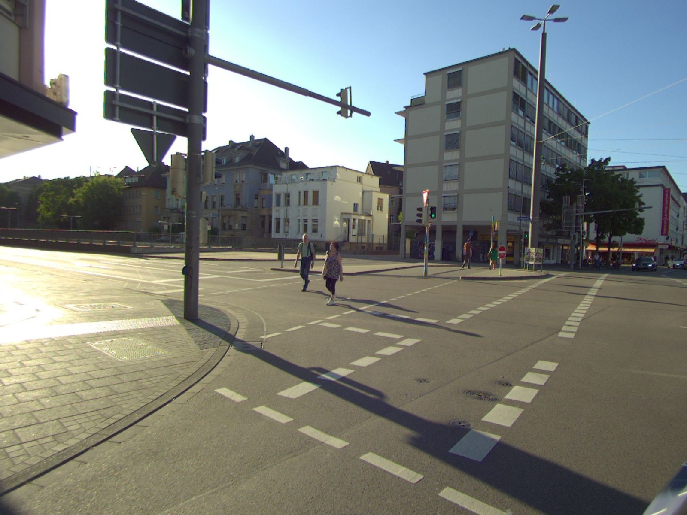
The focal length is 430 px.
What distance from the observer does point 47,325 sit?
7090 millimetres

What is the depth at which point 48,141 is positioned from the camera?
331 inches

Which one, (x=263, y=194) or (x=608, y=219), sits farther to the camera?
(x=263, y=194)

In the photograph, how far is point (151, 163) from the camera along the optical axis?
322 inches

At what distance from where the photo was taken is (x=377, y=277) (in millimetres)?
18088

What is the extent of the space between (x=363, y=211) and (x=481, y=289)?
4841 centimetres

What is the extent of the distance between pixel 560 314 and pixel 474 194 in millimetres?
33917

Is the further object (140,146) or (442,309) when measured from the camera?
(442,309)

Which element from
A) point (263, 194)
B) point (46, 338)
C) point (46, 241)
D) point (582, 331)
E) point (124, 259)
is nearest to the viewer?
point (46, 338)

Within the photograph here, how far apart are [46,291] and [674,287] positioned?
21632mm

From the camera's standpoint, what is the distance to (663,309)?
34.7 feet

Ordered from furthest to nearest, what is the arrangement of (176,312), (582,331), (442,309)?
(442,309), (176,312), (582,331)

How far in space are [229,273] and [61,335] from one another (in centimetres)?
1250

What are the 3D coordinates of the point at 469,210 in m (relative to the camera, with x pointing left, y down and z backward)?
(-12.56, -4.47, -42.21)

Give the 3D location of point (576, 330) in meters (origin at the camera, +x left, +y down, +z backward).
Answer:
(-4.29, 1.29, -7.75)

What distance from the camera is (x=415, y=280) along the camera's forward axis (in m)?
17.1

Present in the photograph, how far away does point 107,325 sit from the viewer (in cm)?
744

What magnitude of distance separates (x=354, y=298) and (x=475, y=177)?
110 feet

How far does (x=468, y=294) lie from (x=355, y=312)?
16.6ft

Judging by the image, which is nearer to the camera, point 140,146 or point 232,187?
point 140,146

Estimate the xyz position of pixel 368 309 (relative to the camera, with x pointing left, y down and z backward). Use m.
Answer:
(-0.59, 1.15, -9.84)

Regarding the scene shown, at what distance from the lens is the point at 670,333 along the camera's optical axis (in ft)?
25.2

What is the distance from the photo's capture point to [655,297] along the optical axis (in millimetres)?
12902
